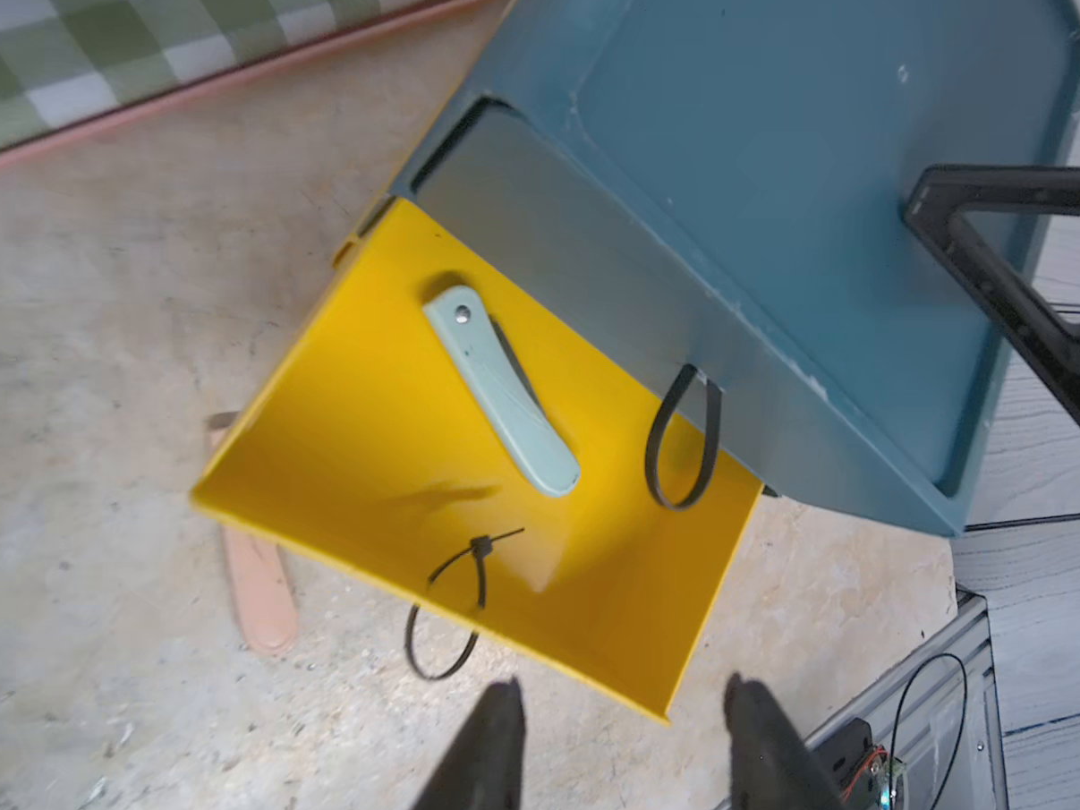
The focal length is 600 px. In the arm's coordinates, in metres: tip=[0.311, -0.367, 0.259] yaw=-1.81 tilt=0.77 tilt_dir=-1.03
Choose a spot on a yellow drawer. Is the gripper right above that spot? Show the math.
Yellow drawer: at (326, 467)
Where the gripper would land: (364, 511)
Offset right in the picture: about -0.015 m
Offset up in the picture: about 0.018 m
Picture right, in the arm's axes = (cos(yaw), sin(yaw)) = (cos(-1.81), sin(-1.81)) = (-0.237, -0.972)
Picture up, in the arm's axes = (-sin(yaw), cos(yaw)) = (0.972, -0.237)
Move = offset right * picture right + offset up * picture up = -0.015 * (-0.237, -0.972) + 0.018 * (0.972, -0.237) = (0.021, 0.010) m
Goal = tip + move = (0.311, -0.367) + (0.021, 0.010) = (0.332, -0.357) m
Length of the move = sqrt(0.021^2 + 0.010^2) = 0.023 m
Lined up (within 0.02 m)? 0.023 >= 0.02, so no
